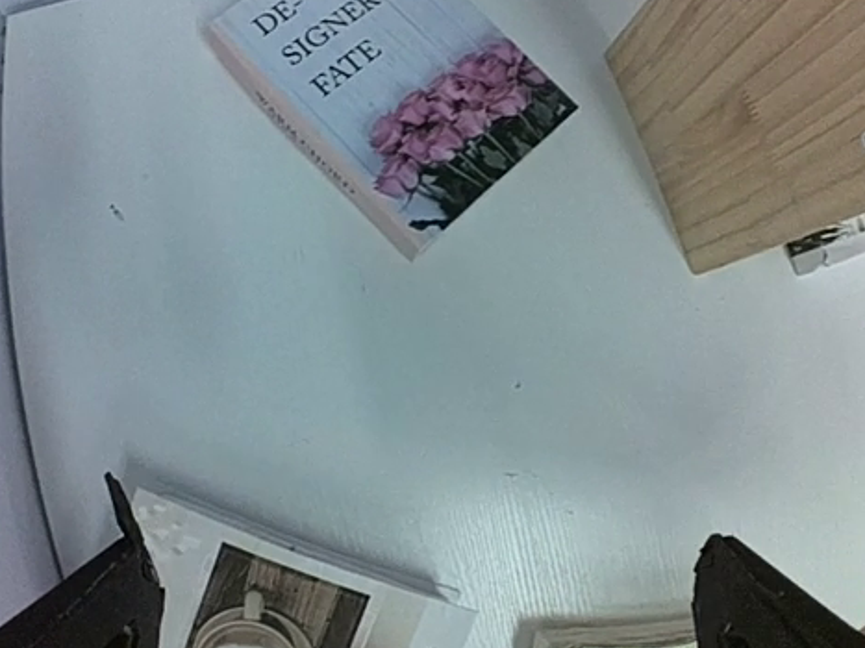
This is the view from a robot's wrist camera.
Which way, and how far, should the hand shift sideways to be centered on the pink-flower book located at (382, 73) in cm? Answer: left 3.5
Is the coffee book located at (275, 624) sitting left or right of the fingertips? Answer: left
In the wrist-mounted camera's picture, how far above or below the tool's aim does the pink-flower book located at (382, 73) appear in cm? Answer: up 2.4
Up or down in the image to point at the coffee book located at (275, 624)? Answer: down
